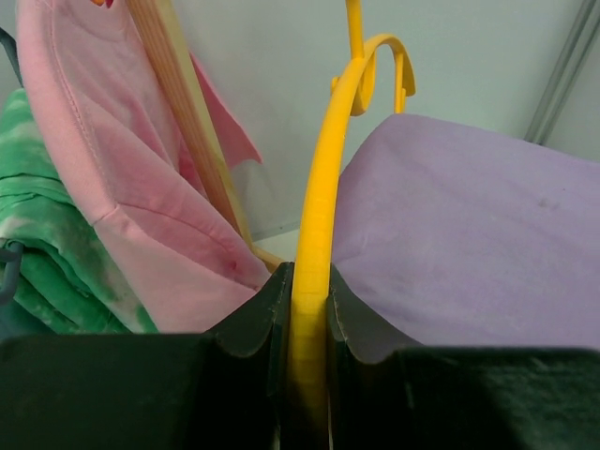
Along the camera's viewing axis, pixel (96, 171) is 16 cm out.
Seen from the camera, pixel (77, 93) lies at a depth of 17 cm.
Measured from the camera, pixel (274, 210) is 73 cm away.
The photo places pixel (424, 37) at a depth of 56 cm.
Measured from the camera, pixel (237, 275) is 34 cm away.
